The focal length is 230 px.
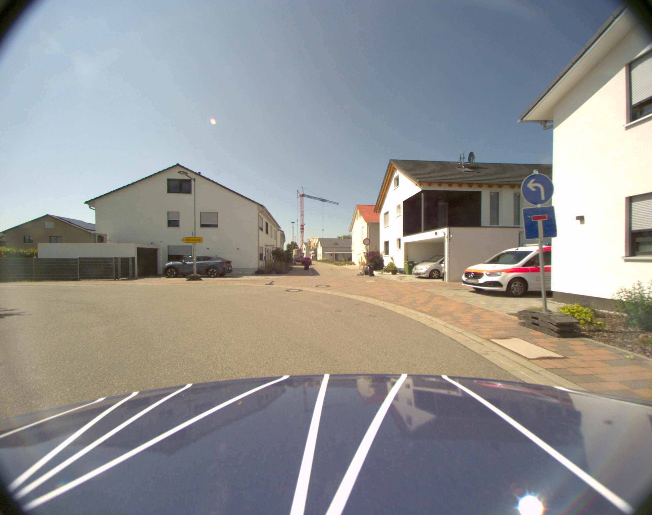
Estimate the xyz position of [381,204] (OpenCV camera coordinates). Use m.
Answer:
(5.63, -5.74, 23.67)

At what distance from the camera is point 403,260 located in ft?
60.8

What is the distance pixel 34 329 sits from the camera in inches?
222

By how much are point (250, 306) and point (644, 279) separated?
32.4ft

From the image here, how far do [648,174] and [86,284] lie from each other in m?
23.0

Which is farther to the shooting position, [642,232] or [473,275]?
[473,275]

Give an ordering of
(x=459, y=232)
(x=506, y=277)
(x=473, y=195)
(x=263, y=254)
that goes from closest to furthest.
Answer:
(x=506, y=277), (x=459, y=232), (x=473, y=195), (x=263, y=254)

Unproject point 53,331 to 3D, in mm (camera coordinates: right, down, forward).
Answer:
(-6583, 1722, 5504)

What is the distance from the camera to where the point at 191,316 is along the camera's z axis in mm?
6604

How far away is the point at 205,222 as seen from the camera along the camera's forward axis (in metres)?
19.4

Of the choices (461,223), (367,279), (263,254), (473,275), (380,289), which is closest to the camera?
(473,275)

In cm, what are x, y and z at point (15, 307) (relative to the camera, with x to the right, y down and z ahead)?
(-1098, 166, 808)

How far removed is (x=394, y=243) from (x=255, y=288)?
43.2 feet

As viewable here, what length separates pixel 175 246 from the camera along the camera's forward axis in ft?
63.0

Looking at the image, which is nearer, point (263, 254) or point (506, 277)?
point (506, 277)

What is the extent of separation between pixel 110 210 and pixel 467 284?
25407mm

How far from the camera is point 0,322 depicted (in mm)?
6287

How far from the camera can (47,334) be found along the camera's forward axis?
5267mm

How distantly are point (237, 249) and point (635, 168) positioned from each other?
810 inches

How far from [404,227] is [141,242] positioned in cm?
2159

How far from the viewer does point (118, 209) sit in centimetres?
1867

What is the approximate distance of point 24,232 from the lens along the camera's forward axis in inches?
1647

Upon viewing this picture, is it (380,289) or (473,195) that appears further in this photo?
(473,195)
